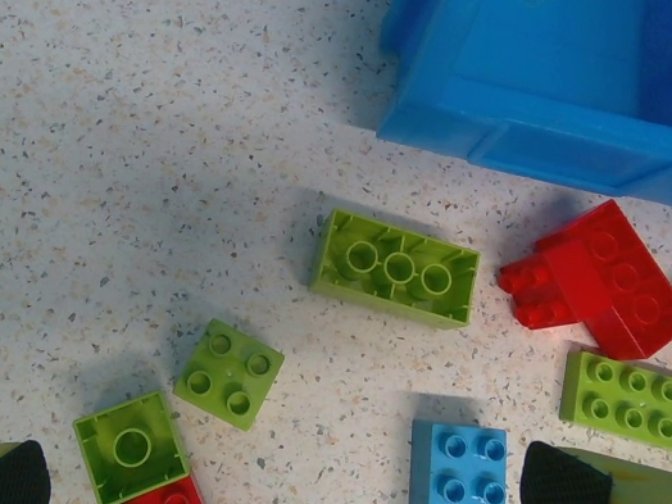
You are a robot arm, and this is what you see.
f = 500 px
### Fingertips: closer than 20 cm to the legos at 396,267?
Yes

